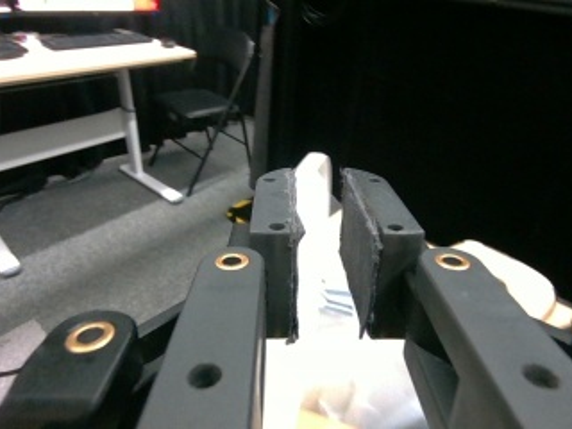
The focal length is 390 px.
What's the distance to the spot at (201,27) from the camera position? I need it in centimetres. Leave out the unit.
225.5
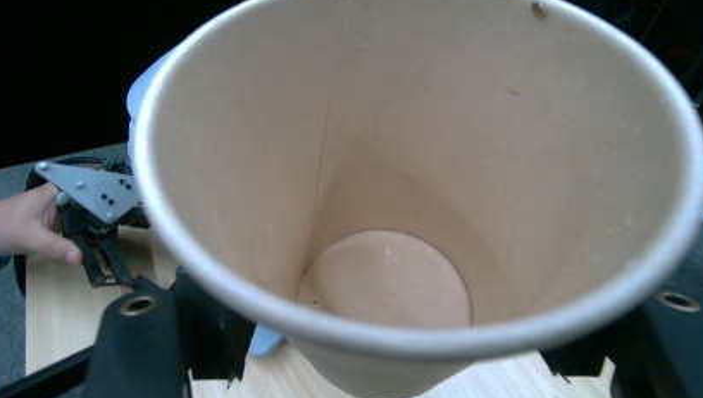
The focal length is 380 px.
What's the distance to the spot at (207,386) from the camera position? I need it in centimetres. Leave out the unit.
34.2
